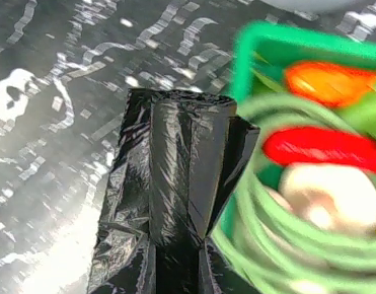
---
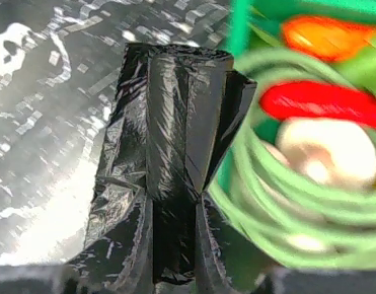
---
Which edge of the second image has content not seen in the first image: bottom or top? bottom
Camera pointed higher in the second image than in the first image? no
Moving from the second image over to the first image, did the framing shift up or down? up
